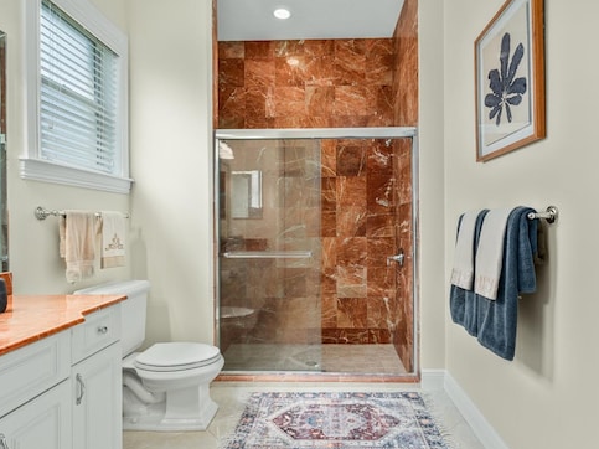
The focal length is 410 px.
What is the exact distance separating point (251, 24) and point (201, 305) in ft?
7.54

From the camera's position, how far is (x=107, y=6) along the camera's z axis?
101 inches

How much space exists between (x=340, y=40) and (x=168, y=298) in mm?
2616

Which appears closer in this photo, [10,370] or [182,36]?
[10,370]

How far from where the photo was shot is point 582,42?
118cm

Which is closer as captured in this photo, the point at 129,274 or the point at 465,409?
the point at 465,409

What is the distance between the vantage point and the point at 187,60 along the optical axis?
108 inches

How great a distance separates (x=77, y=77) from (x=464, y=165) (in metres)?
2.18

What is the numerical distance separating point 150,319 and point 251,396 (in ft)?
2.71

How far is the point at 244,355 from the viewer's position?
9.40 feet

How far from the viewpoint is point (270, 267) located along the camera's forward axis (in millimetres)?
2911

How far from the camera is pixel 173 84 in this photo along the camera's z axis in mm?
2753

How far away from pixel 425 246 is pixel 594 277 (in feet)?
4.89

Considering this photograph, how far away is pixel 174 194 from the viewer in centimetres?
274

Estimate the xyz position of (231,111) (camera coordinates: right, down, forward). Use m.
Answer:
(-0.61, -1.03, 3.78)

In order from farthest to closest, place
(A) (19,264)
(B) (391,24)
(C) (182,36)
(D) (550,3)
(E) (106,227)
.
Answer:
(B) (391,24), (C) (182,36), (E) (106,227), (A) (19,264), (D) (550,3)

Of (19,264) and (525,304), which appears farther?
(19,264)

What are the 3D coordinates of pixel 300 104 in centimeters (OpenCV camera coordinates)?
(2, -107, 370)

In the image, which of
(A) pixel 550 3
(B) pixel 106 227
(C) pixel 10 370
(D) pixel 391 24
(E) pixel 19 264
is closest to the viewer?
(C) pixel 10 370

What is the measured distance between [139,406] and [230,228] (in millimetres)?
1173

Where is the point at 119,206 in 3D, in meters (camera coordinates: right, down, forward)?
(-1.12, -0.11, 2.65)

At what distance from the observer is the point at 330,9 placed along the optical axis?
3128 mm

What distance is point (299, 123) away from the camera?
3.70 metres
